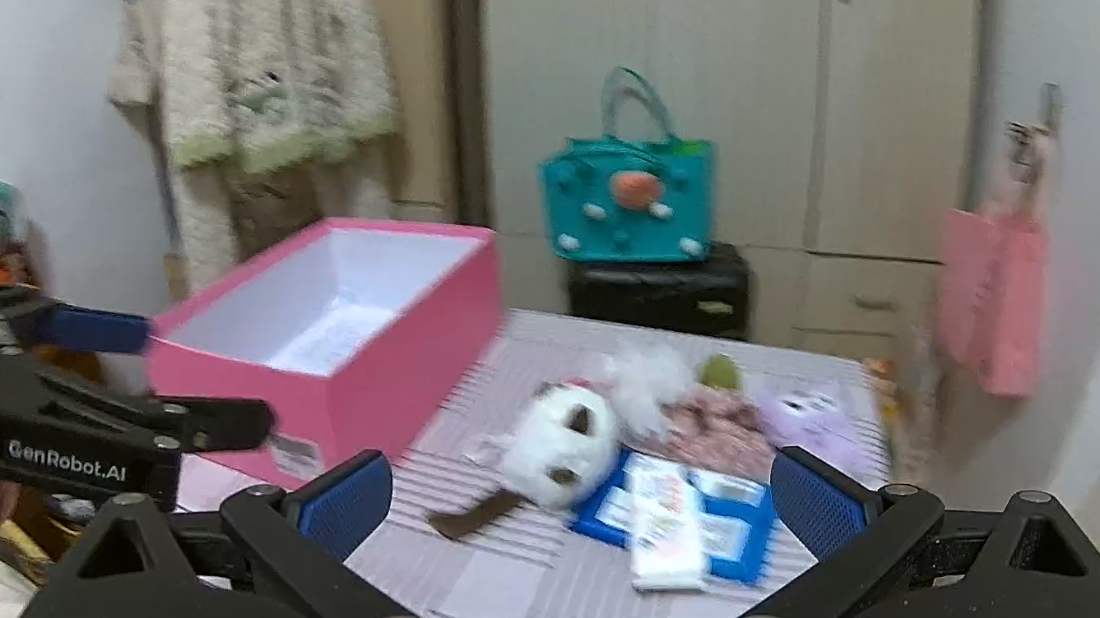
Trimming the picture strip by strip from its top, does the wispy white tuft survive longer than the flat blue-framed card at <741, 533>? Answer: no
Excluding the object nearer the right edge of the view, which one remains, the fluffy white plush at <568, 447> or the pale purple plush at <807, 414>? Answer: the fluffy white plush
